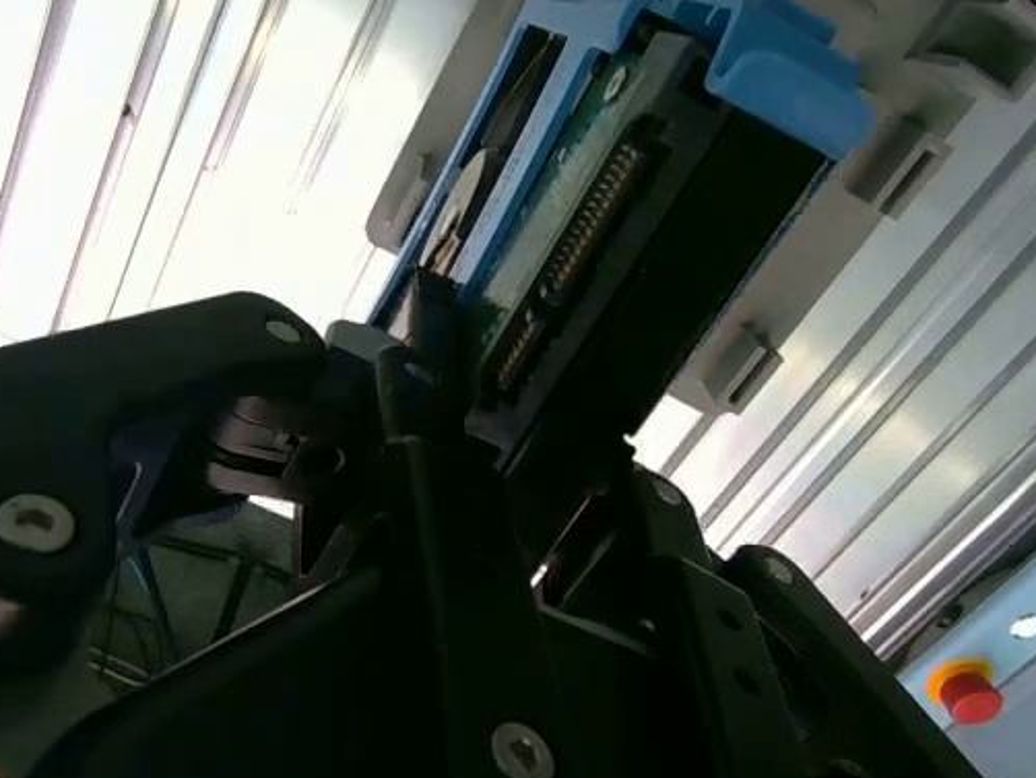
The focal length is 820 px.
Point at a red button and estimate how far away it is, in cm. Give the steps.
Pixel: (968, 696)
Opposite edges: (942, 698), (1001, 698)
Apparent span = 1001 - 942 = 59 px
Actual span ~ 3.1 cm
Distance = focal length * actual span / apparent span = 820 * 3.1 / 59 = 43.1 cm
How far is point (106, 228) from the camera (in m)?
0.391
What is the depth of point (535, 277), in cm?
12.2
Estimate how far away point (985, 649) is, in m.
0.456
